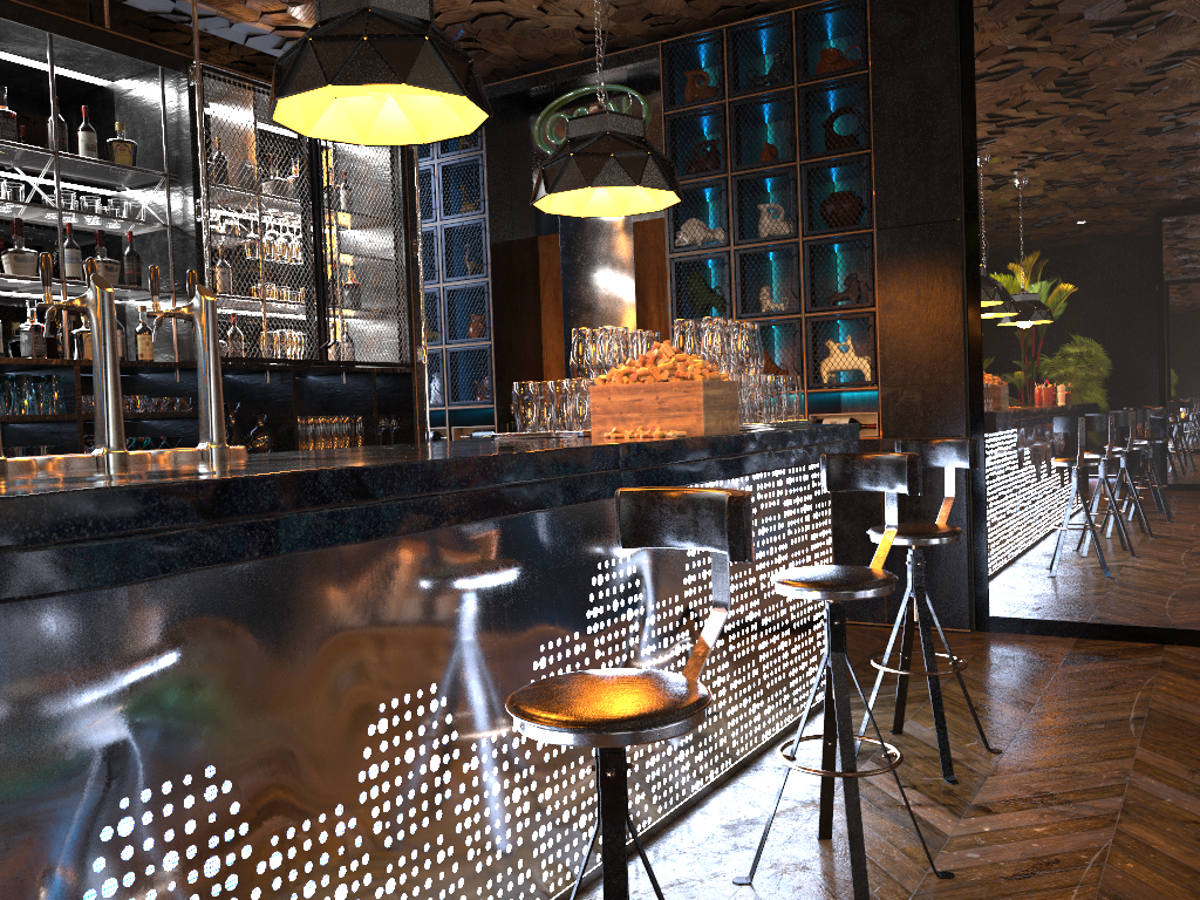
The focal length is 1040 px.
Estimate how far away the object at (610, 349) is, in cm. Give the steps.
Edge pixels: (606, 325), (606, 373)
True span ≈ 18.8 cm
Span in pixels = 373 - 325 = 48 px
Depth = focal length × true span / span in pixels = 1040 × 18.8 / 48 = 407.3 cm
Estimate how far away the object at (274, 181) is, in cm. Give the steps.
Edge pixels: (261, 184), (291, 184)
True span ≈ 17.2 cm
Span in pixels = 291 - 261 = 30 px
Depth = focal length × true span / span in pixels = 1040 × 17.2 / 30 = 596.3 cm
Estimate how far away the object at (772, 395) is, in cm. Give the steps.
Edge pixels: (773, 374), (773, 422)
True span ≈ 19.5 cm
Span in pixels = 422 - 374 = 48 px
Depth = focal length × true span / span in pixels = 1040 × 19.5 / 48 = 422.5 cm
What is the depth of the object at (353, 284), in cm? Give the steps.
Edge pixels: (353, 263), (353, 310)
True span ≈ 29.0 cm
Span in pixels = 310 - 263 = 47 px
Depth = focal length × true span / span in pixels = 1040 × 29.0 / 47 = 641.7 cm
